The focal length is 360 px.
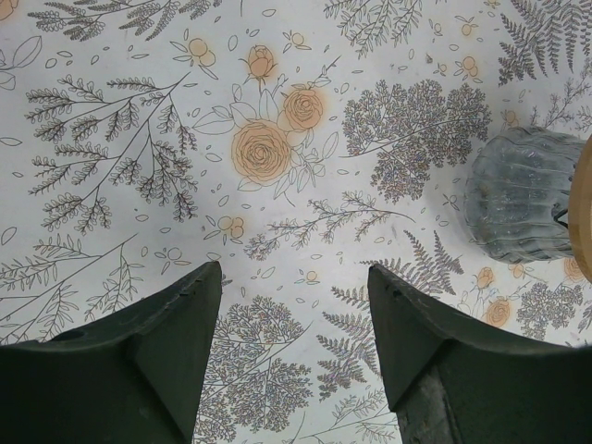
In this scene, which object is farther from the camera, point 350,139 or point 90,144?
point 350,139

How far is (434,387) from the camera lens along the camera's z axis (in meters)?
0.08

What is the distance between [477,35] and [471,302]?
21.6 centimetres

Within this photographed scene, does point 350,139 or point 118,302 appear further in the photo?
point 350,139

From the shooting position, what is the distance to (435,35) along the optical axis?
0.26 meters

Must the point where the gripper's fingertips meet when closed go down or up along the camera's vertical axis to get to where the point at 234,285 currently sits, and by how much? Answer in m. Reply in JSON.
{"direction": "down", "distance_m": 0.021}

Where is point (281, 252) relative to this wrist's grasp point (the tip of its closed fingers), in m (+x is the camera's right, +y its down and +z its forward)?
(-0.009, 0.000, 0.099)

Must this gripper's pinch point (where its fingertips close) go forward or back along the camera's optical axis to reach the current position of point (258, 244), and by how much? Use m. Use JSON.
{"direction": "forward", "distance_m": 0.093}

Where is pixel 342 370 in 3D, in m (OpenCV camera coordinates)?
(0.035, 0.111, 0.276)

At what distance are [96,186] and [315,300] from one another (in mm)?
160

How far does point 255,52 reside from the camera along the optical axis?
0.738 feet

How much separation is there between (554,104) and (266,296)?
0.29 metres

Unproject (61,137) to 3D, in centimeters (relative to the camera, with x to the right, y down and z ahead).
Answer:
(-13.1, -4.9, 19.8)

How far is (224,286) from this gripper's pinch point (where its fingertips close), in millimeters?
103

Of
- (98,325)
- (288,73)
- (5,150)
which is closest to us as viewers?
(98,325)

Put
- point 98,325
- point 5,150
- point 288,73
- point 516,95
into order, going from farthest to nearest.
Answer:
point 516,95 → point 288,73 → point 5,150 → point 98,325

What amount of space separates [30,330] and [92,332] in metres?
0.17

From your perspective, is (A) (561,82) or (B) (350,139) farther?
(A) (561,82)

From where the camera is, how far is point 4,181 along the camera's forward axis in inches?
7.57

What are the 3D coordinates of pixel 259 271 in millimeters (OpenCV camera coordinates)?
(-26, 31, 245)

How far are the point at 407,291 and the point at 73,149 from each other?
194 millimetres

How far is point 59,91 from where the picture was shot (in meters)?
0.20

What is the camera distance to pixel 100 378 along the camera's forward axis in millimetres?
59

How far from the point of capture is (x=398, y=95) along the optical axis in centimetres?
26.0

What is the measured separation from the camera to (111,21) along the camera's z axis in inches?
7.80

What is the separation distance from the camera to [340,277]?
0.27 meters

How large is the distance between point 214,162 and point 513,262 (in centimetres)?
24.4
